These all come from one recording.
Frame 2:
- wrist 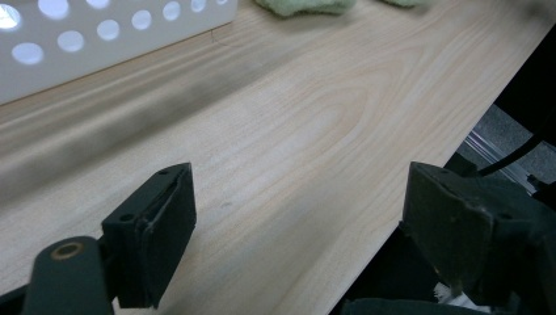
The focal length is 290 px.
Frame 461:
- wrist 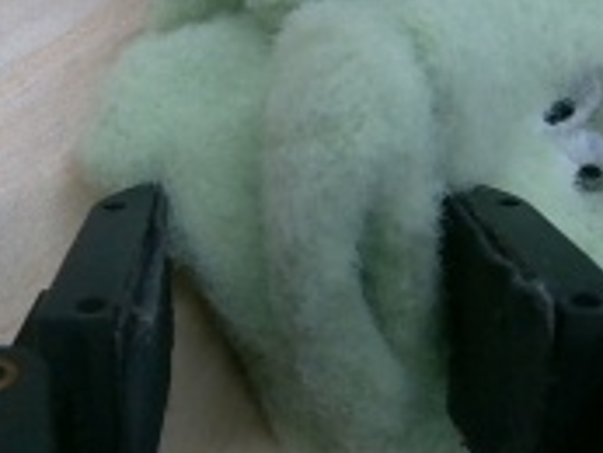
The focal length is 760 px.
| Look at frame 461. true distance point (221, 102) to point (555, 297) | 47 millimeters |
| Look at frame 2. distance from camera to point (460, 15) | 245 millimeters |
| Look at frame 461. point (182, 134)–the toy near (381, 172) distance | 28 millimeters |
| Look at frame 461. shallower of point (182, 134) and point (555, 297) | Point (555, 297) |
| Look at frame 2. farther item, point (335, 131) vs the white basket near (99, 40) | Point (335, 131) |
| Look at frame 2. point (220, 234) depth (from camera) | 114 millimeters |
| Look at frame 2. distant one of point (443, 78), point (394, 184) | Point (443, 78) |
